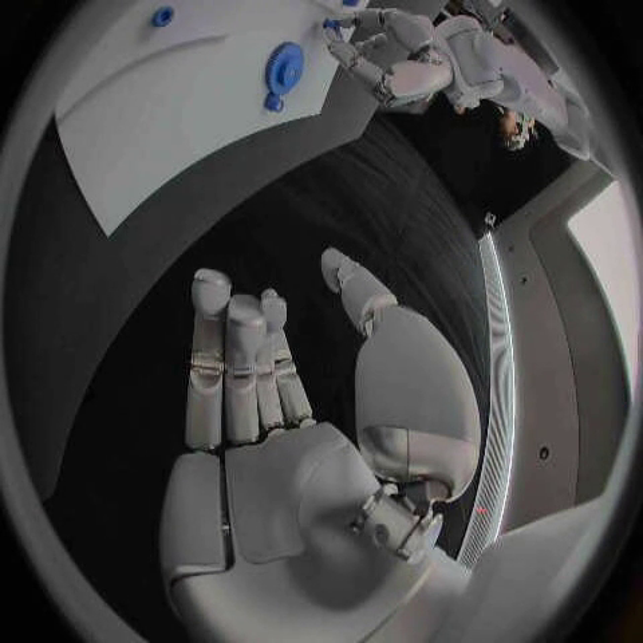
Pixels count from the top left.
[INFO] depth to the spot at pixel (212,184) (millimeters): 205
[INFO] point-to-point distance the spot at pixel (193,219)–the spot at pixel (271,149) (millimeters): 171
[INFO] range to the spot at pixel (198,229) (millimeters): 241
[INFO] larger camera distance the spot at pixel (193,219) or the spot at pixel (271,149): spot at pixel (271,149)
[INFO] the spot at pixel (181,193) range from camera (millimeters): 165
[INFO] sensor-to-spot at pixel (174,201) distance (millimeters): 163
[INFO] camera depth of the spot at pixel (217,154) (millimeters): 176
